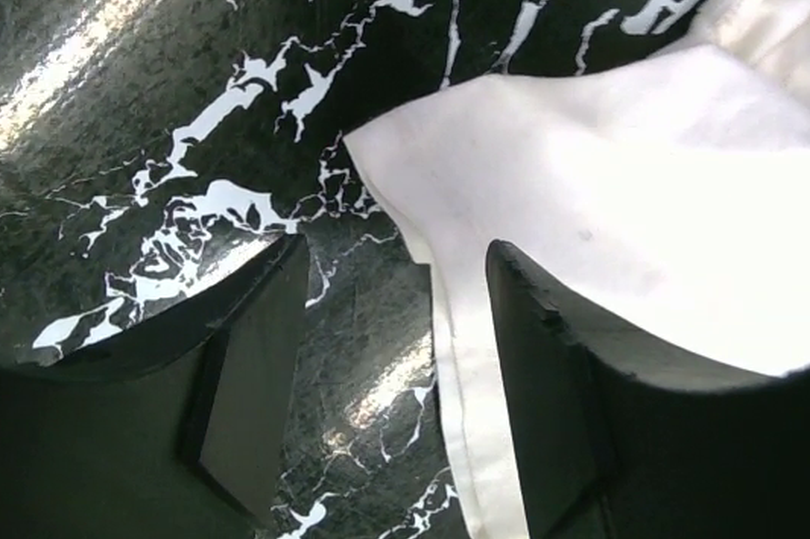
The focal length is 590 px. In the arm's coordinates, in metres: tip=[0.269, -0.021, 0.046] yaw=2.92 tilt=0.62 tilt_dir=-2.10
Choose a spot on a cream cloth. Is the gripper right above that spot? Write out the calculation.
Cream cloth: at (701, 184)
Where the gripper would land: (371, 208)
Error right in the picture ≈ 0.092 m
Error up in the picture ≈ 0.014 m
Picture right, in the arm's axes = (cos(yaw), sin(yaw)) = (cos(2.92), sin(2.92)) = (-0.976, 0.220)
Picture up, in the arm's axes = (-sin(yaw), cos(yaw)) = (-0.220, -0.976)
Move = error right · picture right + error up · picture up = 0.092 · (-0.976, 0.220) + 0.014 · (-0.220, -0.976) = (-0.093, 0.007) m
New position = tip + move = (0.269, -0.021) + (-0.093, 0.007) = (0.176, -0.014) m
Length of the move = √((-0.093)² + 0.007²) = 0.093 m
Lined up (within 0.02 m)? 0.093 ≥ 0.02, so no
